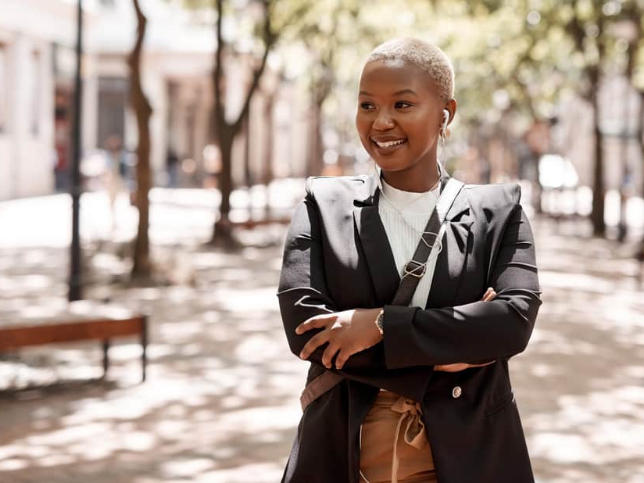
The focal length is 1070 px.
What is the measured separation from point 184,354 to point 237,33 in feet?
60.0

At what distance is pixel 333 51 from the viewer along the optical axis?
28.8m

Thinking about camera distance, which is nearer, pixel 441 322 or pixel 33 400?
pixel 441 322

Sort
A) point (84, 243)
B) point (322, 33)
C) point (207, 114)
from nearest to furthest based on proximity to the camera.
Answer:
point (84, 243) → point (322, 33) → point (207, 114)

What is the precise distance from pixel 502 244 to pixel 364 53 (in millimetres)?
32313

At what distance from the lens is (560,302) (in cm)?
1299

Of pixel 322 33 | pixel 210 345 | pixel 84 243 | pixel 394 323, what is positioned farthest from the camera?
pixel 322 33

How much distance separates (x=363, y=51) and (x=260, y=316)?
24.3 meters

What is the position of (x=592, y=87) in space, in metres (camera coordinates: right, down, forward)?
(5.81, -3.31, 22.93)

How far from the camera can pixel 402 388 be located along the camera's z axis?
2.38 meters

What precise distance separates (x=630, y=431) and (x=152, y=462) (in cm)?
296

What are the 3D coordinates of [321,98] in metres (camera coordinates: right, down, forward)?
(-0.01, -4.02, 30.13)

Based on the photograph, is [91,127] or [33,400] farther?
[91,127]

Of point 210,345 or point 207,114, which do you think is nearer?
point 210,345

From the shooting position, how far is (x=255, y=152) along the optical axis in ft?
192

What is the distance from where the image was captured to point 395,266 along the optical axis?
95.8 inches

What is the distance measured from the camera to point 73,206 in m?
10.7

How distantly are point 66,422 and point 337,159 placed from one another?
5590cm

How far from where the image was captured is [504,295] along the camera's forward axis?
2450 mm

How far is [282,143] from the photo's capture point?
73619 millimetres

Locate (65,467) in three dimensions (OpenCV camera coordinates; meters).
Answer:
(-1.35, 1.19, 5.60)

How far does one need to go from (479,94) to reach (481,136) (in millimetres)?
19764

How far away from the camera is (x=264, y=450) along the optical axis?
598 cm
